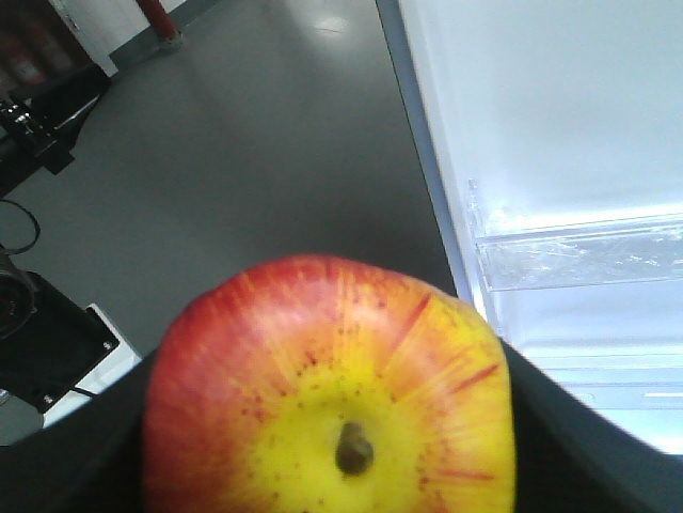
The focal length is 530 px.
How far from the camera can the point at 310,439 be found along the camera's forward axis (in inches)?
3.07

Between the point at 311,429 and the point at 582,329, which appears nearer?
the point at 311,429

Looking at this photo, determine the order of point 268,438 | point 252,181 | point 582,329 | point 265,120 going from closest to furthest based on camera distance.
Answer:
point 268,438, point 582,329, point 252,181, point 265,120

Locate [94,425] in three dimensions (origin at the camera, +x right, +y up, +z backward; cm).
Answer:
(-3.6, -2.8, -7.8)

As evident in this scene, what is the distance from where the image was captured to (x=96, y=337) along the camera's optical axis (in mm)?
541

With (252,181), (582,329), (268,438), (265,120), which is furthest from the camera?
(265,120)

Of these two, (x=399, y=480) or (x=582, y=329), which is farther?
(x=582, y=329)

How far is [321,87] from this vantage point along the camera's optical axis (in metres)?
2.342

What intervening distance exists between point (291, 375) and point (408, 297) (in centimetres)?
2.3

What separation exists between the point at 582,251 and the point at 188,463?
0.456 meters

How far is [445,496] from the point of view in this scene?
76mm

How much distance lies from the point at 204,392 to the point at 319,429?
18 millimetres

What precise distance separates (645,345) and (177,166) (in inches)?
78.16

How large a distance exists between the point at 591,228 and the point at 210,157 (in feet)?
6.487

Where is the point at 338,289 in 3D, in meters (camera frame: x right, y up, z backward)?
(0.000, -0.008, -0.084)

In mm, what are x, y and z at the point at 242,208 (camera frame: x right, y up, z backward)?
(-362, 106, -1923)

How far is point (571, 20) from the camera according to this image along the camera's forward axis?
1.263ft

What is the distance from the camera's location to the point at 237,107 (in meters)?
2.469

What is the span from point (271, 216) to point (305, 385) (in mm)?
1776

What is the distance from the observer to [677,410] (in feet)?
2.195

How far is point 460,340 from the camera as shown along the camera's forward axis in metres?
0.085

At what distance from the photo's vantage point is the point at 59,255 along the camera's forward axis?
6.860ft

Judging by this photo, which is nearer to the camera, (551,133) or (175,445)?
(175,445)
